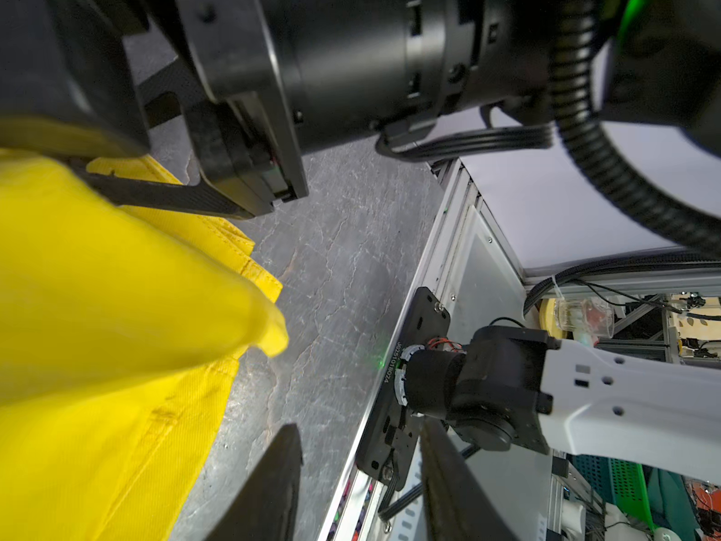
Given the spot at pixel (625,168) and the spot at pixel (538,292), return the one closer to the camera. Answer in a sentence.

The spot at pixel (625,168) is nearer.

